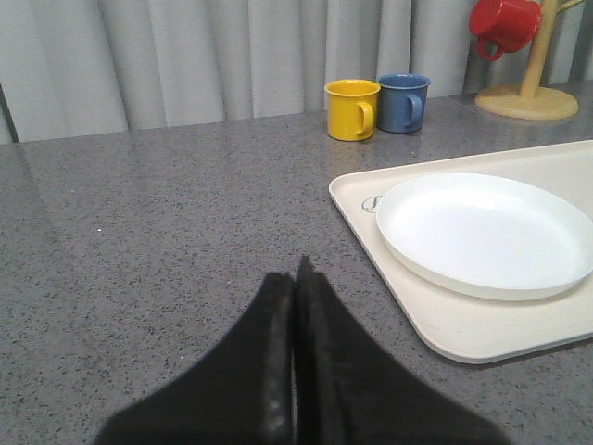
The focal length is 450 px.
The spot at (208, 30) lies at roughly 660 millimeters from the camera.
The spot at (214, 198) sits 503 millimeters from the camera.
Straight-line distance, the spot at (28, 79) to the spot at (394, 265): 565 millimeters.
